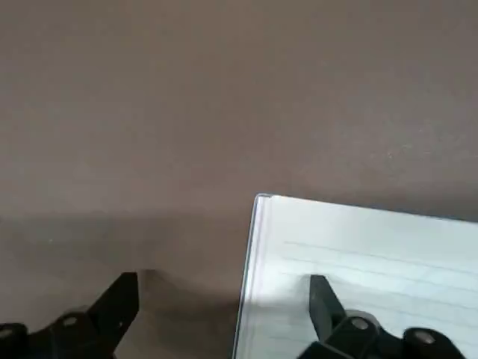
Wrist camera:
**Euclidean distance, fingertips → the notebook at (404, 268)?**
Distance from the claw tips to the notebook at (404, 268) is estimated at 3.5 in.

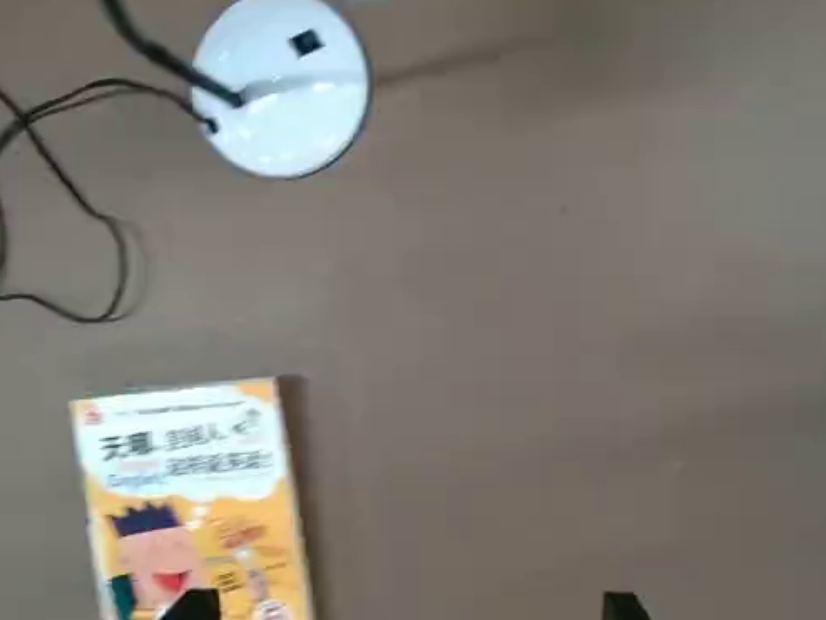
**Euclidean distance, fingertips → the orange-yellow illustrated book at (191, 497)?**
Distance from the claw tips to the orange-yellow illustrated book at (191, 497) is estimated at 16.9 in.

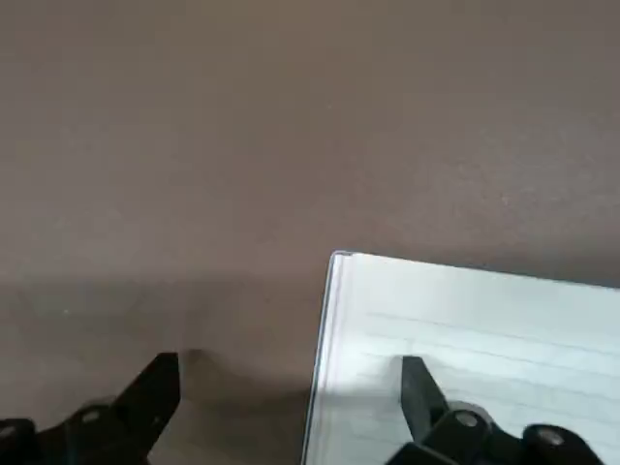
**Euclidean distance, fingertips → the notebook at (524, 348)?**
Distance from the claw tips to the notebook at (524, 348) is estimated at 3.5 in.

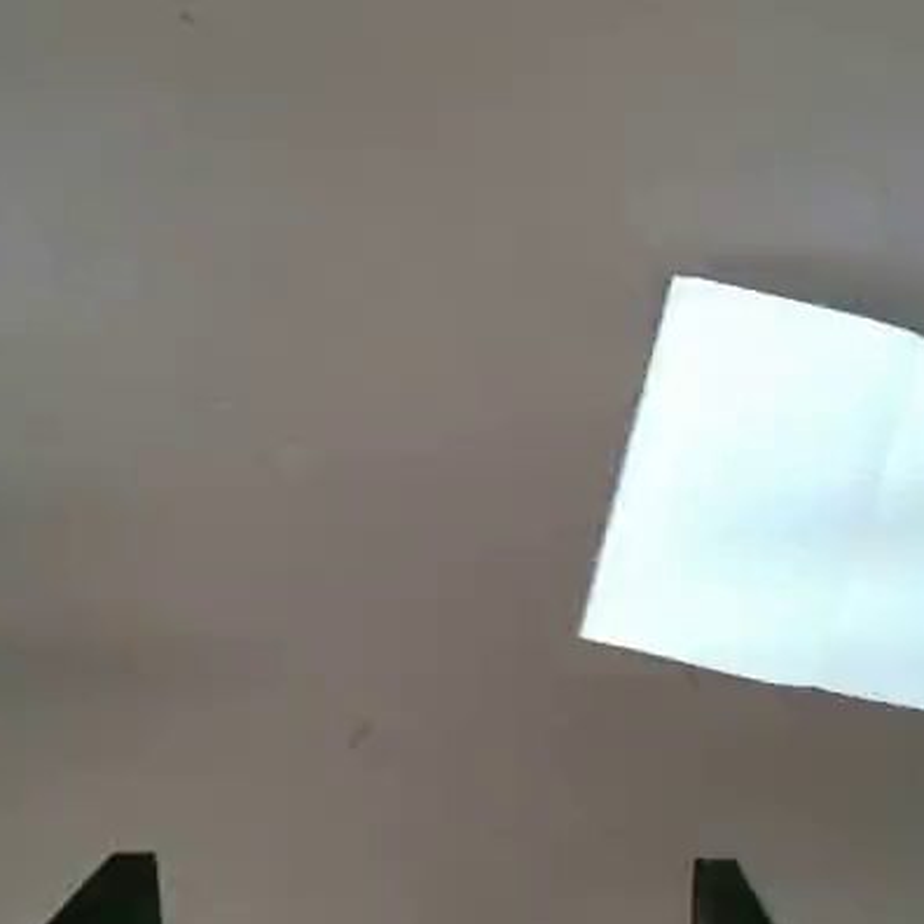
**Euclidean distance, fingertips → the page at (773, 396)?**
Distance from the claw tips to the page at (773, 396) is estimated at 16.3 in.

